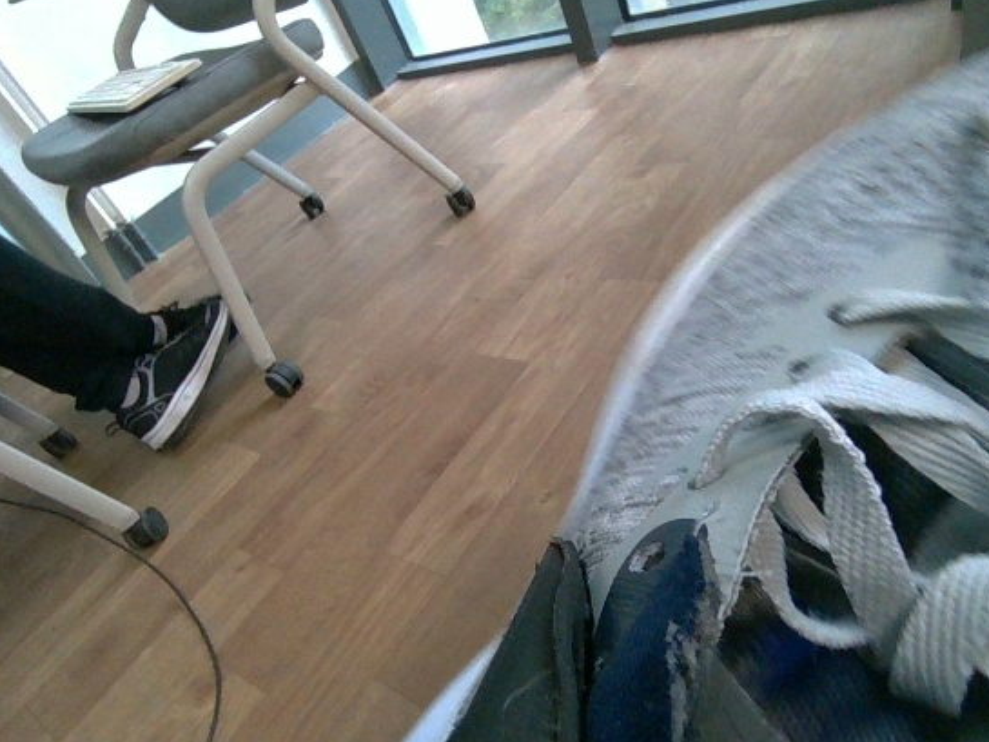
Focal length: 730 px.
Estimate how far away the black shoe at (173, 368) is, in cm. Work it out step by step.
True size ≈ 11.0 cm
Endpoints: (144, 356), (206, 383)
Apparent size = sqrt((206 - 144)^2 + (383 - 356)^2) = 68 px
Depth = focal length * true size / apparent size = 730 * 11.0 / 68 = 118.1 cm
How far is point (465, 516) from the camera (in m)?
0.840
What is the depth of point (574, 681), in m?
0.070
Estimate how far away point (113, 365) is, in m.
1.194
